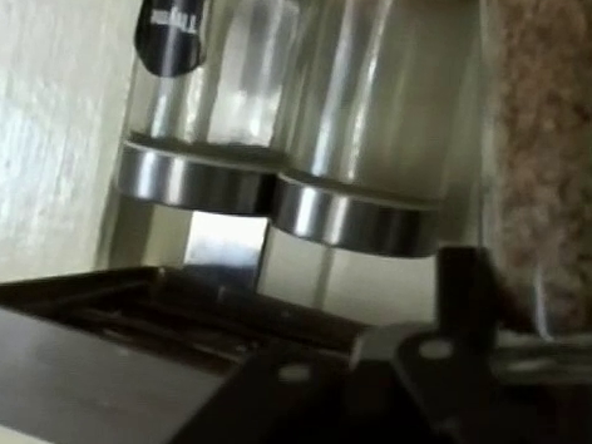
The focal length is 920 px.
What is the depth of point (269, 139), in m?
0.252
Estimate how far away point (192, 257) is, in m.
0.279
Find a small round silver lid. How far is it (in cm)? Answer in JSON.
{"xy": [344, 220], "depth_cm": 22.2}
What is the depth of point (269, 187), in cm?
24.4
